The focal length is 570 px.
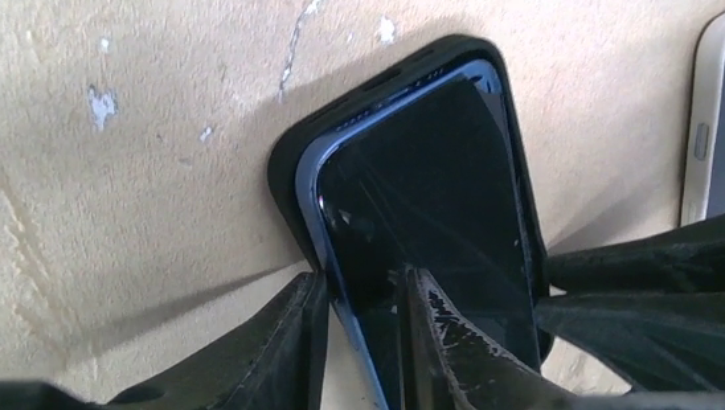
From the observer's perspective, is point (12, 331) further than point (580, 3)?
No

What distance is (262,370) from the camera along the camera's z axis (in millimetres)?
83

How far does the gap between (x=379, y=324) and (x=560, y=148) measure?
0.096 metres

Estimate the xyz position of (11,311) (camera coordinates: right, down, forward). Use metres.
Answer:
(-0.075, 0.023, 0.126)

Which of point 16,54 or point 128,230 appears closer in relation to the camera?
point 16,54

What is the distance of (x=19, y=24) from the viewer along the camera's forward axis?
0.347ft

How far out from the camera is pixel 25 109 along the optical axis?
0.112m

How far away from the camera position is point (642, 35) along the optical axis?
206 mm

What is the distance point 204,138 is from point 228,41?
23 millimetres

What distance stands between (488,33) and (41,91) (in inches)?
4.59

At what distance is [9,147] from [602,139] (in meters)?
0.194

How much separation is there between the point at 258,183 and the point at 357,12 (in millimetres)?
49

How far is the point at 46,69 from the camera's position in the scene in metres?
0.111

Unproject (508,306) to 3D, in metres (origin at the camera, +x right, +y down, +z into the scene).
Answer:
(0.051, 0.035, 0.198)

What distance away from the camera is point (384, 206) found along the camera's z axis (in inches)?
6.06

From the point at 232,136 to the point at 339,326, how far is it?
2.87 inches

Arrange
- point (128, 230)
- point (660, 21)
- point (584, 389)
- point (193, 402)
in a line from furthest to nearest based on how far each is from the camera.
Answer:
point (584, 389) > point (660, 21) > point (128, 230) > point (193, 402)

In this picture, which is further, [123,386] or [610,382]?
[610,382]

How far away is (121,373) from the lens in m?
0.145

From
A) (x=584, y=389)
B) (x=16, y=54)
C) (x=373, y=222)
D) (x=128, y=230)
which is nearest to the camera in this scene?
(x=16, y=54)

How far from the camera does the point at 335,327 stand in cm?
17.9

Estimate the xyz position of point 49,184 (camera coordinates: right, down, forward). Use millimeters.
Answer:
(-64, -4, 119)

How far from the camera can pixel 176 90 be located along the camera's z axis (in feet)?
0.411
